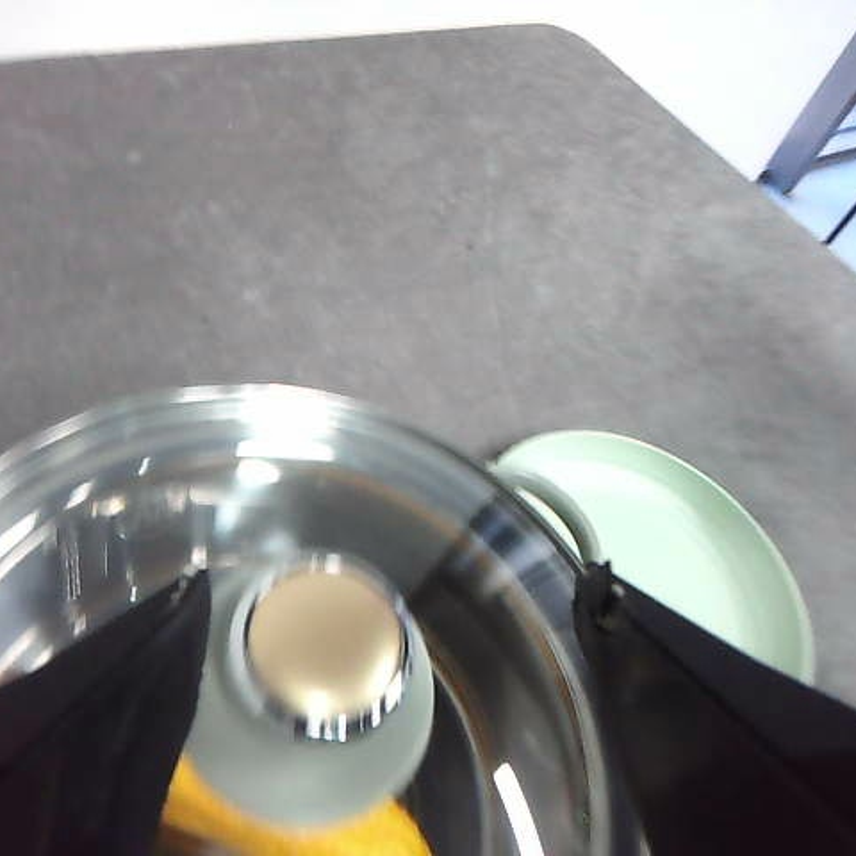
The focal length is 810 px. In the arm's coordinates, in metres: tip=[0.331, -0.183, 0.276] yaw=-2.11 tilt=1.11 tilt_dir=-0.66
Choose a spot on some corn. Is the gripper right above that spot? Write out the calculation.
Corn: at (232, 824)
Spot straight below the gripper: (306, 790)
Gap right in the image ≈ -0.016 m
Gap up in the image ≈ -0.007 m
Image right, in the arm's axes = (cos(yaw), sin(yaw)) = (cos(-2.11), sin(-2.11)) = (-0.513, -0.858)
Image up, in the arm's axes = (-sin(yaw), cos(yaw)) = (0.858, -0.513)
Move = gap right * image right + gap up * image up = -0.016 * (-0.513, -0.858) + (-0.007) * (0.858, -0.513) = (0.002, 0.017) m
Goal = tip + move = (0.331, -0.183) + (0.002, 0.017) = (0.333, -0.166) m
Length of the move = sqrt(0.002^2 + 0.017^2) = 0.017 m
Lined up (within 0.02 m)? 0.017 < 0.02, so yes
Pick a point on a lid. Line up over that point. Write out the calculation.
Lid: at (259, 589)
Spot straight below the gripper: (306, 790)
Gap right in the image ≈ -0.018 m
Gap up in the image ≈ 0.039 m
Image right, in the arm's axes = (cos(yaw), sin(yaw)) = (cos(-2.11), sin(-2.11)) = (-0.513, -0.858)
Image up, in the arm's axes = (-sin(yaw), cos(yaw)) = (0.858, -0.513)
Move = gap right * image right + gap up * image up = -0.018 * (-0.513, -0.858) + 0.039 * (0.858, -0.513) = (0.043, -0.005) m
Goal = tip + move = (0.331, -0.183) + (0.043, -0.005) = (0.374, -0.188) m
Length of the move = sqrt(0.043^2 + (-0.005)^2) = 0.043 m
Already lined up (within 0.02 m)? 0.043 >= 0.02, so no
